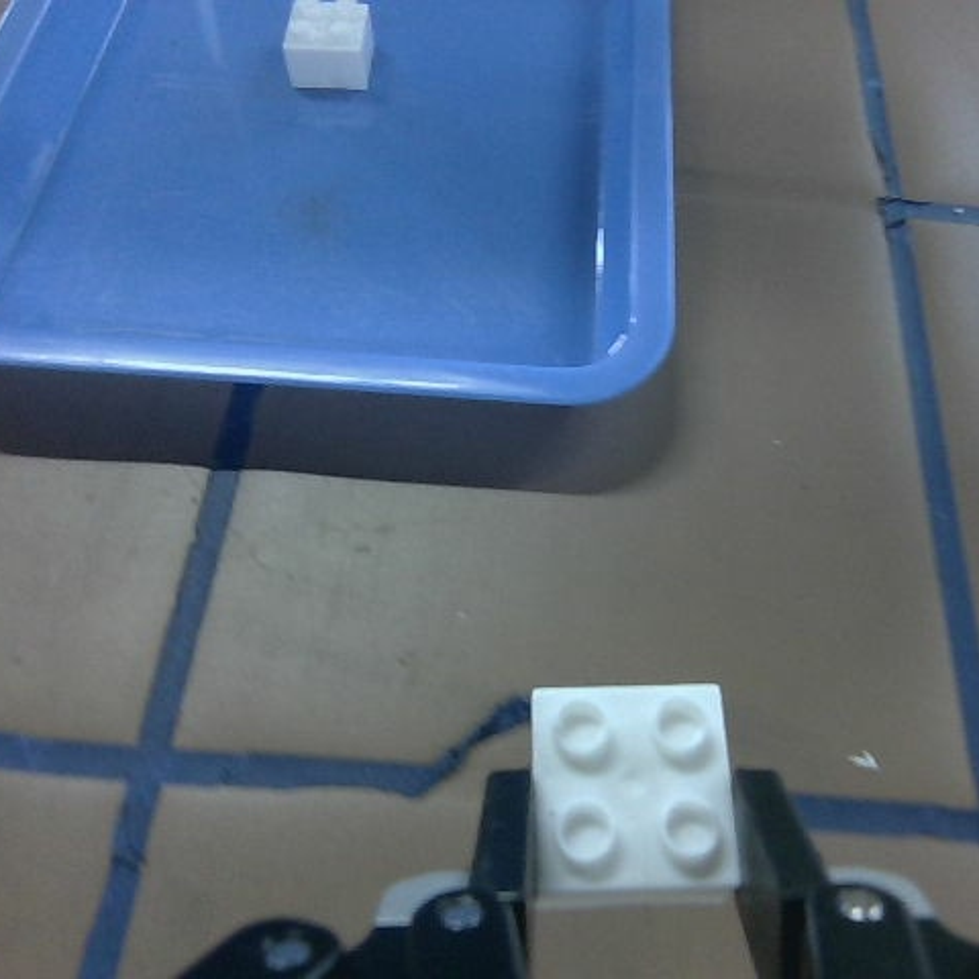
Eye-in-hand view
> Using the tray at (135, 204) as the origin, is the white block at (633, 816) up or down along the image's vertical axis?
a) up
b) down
b
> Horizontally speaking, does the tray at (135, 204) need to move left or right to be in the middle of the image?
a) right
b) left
a
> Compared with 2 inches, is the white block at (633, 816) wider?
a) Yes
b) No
b
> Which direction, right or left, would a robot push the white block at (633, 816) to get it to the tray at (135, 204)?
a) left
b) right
a
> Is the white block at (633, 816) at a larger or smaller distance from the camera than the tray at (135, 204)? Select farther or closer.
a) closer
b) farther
a
